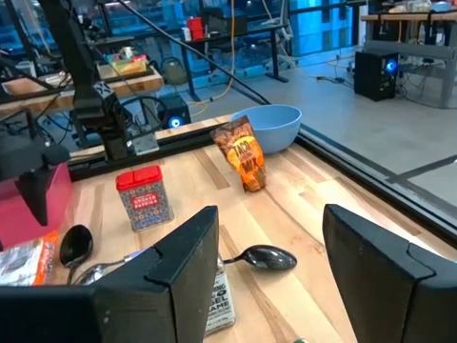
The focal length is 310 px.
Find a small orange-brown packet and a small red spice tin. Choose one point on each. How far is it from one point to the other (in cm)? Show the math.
Small orange-brown packet: pixel (233, 136), depth ≈ 50.9 cm
Small red spice tin: pixel (140, 186), depth ≈ 44.4 cm
Gap across the image ≈ 15.2 cm
Depth gap = 50.9 - 44.4 = 6.5 cm
Total distance = √(gap across the image² + depth gap²) = √(15.2² + 6.5²) = 16.5 cm
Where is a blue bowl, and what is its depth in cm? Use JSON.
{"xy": [273, 118], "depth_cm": 70.3}
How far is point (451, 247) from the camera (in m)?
0.37
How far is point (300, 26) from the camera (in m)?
4.88
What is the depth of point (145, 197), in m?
0.46
